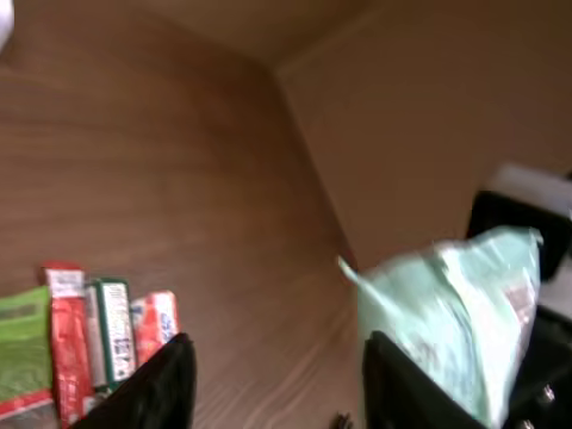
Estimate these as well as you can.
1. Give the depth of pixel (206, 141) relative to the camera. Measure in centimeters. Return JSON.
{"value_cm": 61.6}
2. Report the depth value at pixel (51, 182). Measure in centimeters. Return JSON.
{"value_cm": 36.1}
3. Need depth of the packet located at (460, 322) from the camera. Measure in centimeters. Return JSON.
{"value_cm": 11.9}
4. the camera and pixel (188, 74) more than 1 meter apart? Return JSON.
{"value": false}
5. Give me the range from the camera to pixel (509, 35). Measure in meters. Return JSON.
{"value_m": 0.812}
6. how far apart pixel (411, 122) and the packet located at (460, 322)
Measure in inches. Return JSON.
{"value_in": 33.7}
